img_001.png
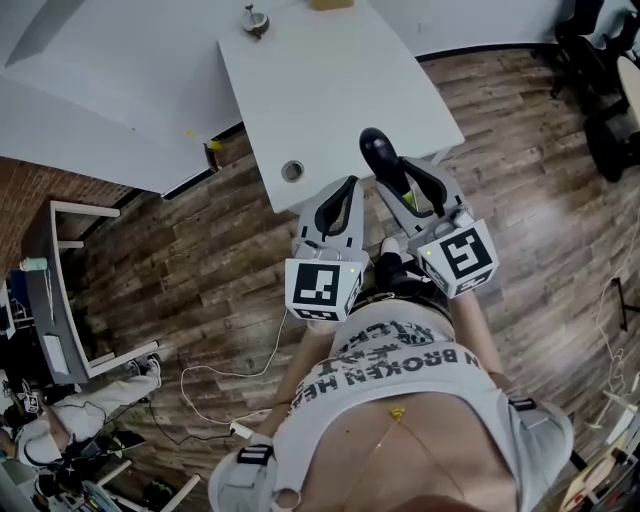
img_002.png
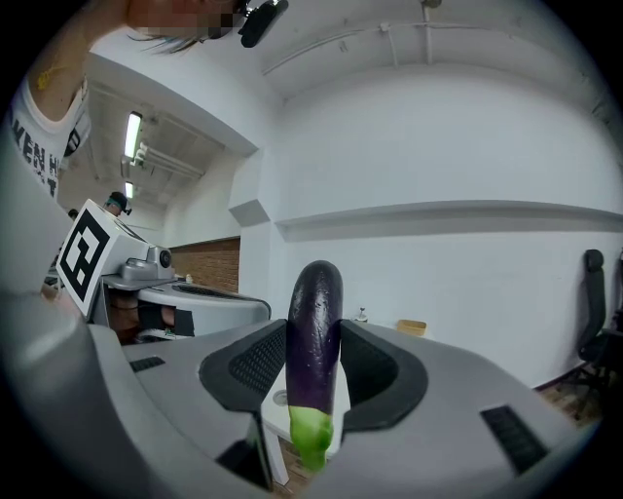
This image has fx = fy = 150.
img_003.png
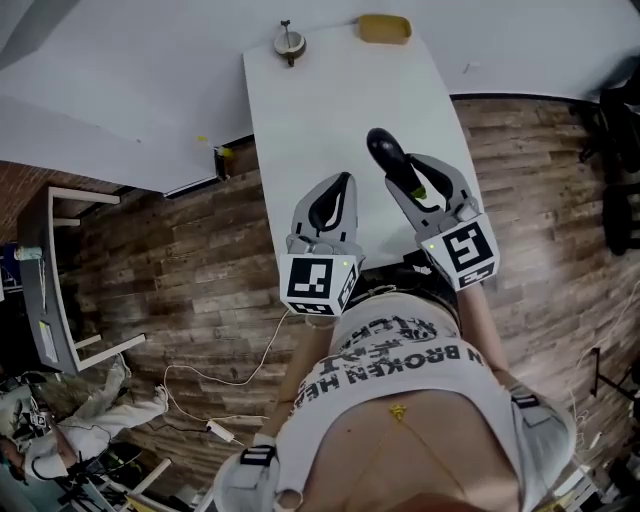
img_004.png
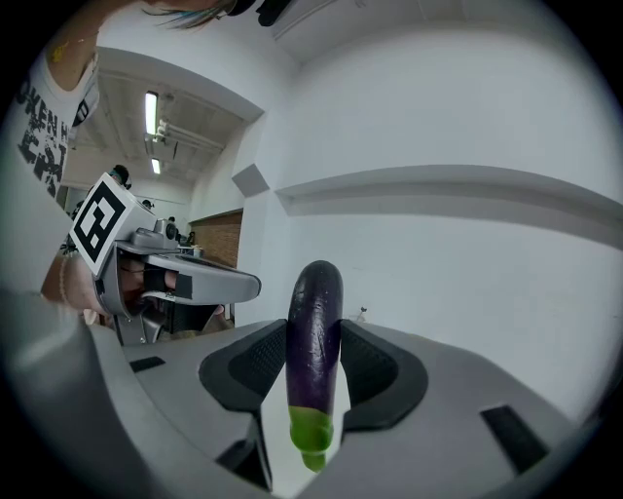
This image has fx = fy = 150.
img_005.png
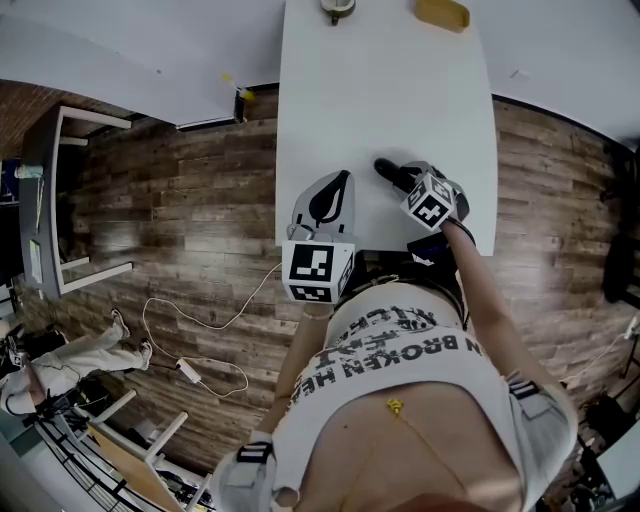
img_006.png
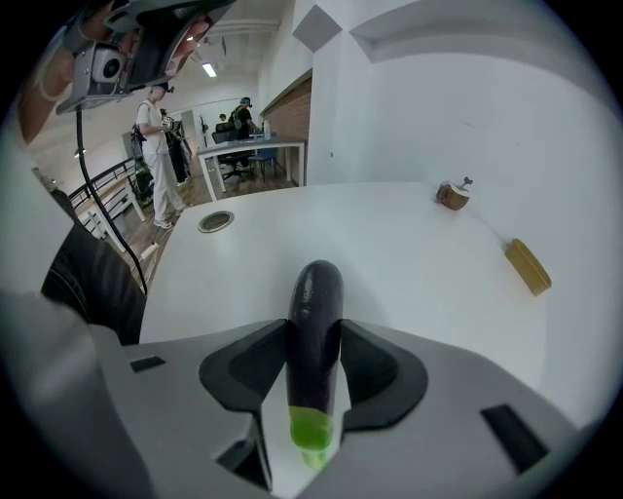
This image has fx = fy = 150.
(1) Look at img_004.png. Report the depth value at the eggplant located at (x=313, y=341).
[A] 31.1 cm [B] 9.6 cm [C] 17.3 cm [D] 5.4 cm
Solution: B
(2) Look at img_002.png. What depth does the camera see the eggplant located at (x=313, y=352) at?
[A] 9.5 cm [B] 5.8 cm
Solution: A
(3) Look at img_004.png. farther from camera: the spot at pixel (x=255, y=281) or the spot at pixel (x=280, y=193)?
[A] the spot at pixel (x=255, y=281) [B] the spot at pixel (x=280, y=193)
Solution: B
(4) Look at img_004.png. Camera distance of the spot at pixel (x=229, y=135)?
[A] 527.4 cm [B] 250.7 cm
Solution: B
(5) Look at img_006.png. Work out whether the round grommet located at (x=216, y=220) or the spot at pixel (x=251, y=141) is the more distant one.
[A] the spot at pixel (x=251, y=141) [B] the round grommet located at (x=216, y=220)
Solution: A
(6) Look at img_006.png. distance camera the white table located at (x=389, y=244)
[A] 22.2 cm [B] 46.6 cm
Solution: A
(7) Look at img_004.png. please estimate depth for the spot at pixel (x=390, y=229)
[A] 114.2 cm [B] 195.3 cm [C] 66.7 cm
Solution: C
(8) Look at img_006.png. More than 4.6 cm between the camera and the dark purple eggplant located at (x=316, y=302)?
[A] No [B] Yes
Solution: B
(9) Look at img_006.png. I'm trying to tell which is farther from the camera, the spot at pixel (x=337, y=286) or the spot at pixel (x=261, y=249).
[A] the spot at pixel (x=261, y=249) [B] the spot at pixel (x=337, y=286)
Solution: A
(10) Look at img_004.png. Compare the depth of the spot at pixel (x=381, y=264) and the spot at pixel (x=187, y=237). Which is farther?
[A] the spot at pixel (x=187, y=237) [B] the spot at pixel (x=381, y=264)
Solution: A
